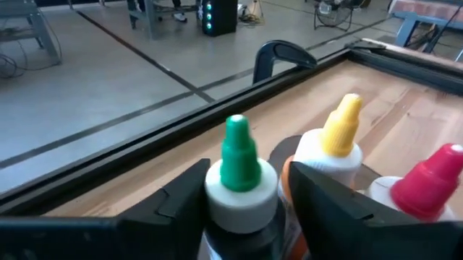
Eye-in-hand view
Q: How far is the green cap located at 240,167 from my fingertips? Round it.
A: Approx. 3 cm
